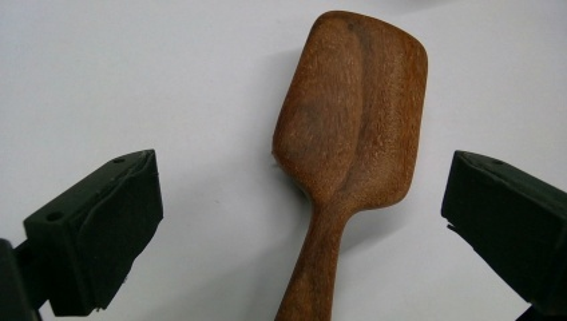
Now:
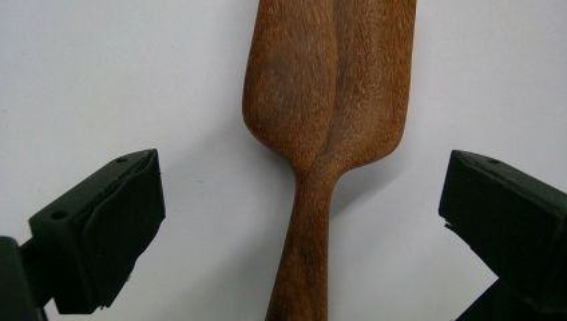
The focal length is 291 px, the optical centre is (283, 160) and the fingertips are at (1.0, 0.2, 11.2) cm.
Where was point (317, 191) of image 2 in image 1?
[332, 223]
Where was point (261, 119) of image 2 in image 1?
[290, 151]
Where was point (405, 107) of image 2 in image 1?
[413, 165]
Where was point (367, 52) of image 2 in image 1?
[386, 113]
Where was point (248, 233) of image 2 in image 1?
[255, 258]
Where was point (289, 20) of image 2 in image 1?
[325, 76]
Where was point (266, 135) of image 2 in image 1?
[292, 166]
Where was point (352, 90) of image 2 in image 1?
[372, 141]
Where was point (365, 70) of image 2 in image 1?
[384, 127]
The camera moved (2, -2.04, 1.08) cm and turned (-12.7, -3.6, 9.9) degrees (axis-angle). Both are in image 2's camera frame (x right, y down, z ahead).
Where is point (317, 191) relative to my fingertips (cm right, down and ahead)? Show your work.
Same point in image 1: (332, 223)
Lens distortion: small
Corrected for the turn = (332, 223) rotated by (12.7, 3.6, -9.9) degrees = (354, 147)
Parallax in y = 147 - 191 = -44 px
Pixels from centre = 147 - 160 = -13 px
Depth = (focal length * move down - pixels from centre * move ahead) / parallax = (291 * (-2.04) - (-13) * 1.08) / (-44) = (-593.64 - (-14.04)) / (-44) = -579.6 / (-44) = 13.2 cm
Right of the camera = (x - centre x) * depth / focal length = (317 - 283) * 13.2 / 291 = 1.5 cm
Down from the camera = (y - centre y) * depth / focal length = (191 - 160) * 13.2 / 291 = 1.4 cm
From the fingertips = (right, down, depth) - fingertips = (1.5, 1.4, 13.2) - (1.0, 0.2, 11.2) = (0.5, 1.2, 2.0) cm
Between the fingers? no
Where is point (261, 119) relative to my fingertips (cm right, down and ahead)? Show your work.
Same point in image 1: (290, 151)
Lens distortion: small
Corrected for the turn = (290, 151) rotated by (12.7, 3.6, -9.9) degrees = (301, 82)
Parallax in x = 301 - 261 = 40 px
Pixels from centre = 301 - 283 = 18 px
Depth = (focal length * move right - pixels from centre * move ahead) / parallax = (291 * 2 - 18 * 1.08) / 40 = (582 - 19.44) / 40 = 562.56 / 40 = 14.1 cm
Right of the camera = (x - centre x) * depth / focal length = (261 - 283) * 14.1 / 291 = -1.1 cm
Down from the camera = (y - centre y) * depth / focal length = (119 - 160) * 14.1 / 291 = -2.0 cm
From the fingertips = (right, down, depth) - fingertips = (-1.1, -2.0, 14.1) - (1.0, 0.2, 11.2) = (-2.1, -2.2, 2.9) cm
Between the fingers? no
